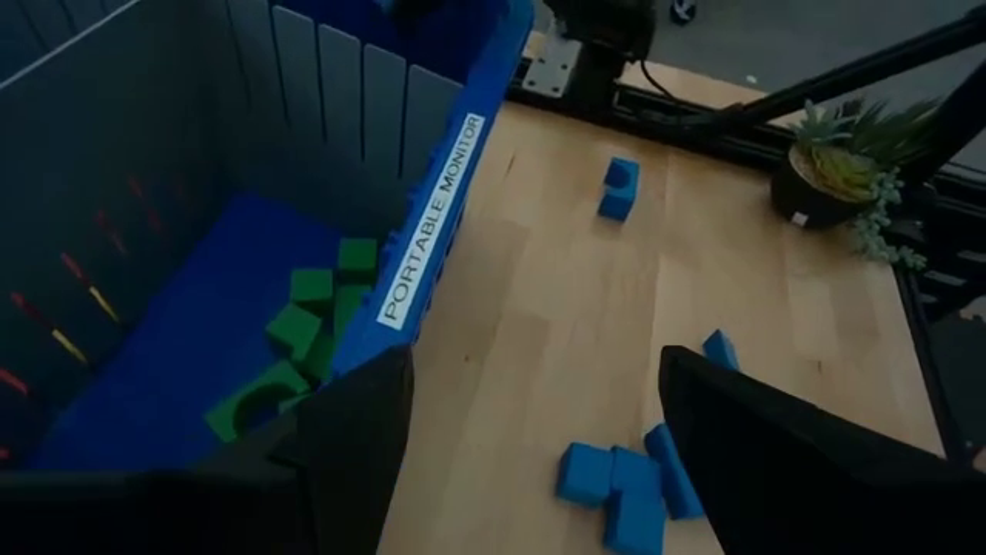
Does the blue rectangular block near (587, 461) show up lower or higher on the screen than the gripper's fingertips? lower
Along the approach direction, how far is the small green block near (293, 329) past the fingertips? 8.9 inches
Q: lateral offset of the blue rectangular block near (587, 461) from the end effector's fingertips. 2.0 inches right
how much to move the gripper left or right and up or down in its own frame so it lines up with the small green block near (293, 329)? 6.2 inches left / 3.9 inches down
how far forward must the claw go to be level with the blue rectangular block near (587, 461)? 6.9 inches
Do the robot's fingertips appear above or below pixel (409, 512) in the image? above
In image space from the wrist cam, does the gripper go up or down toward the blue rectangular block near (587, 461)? down
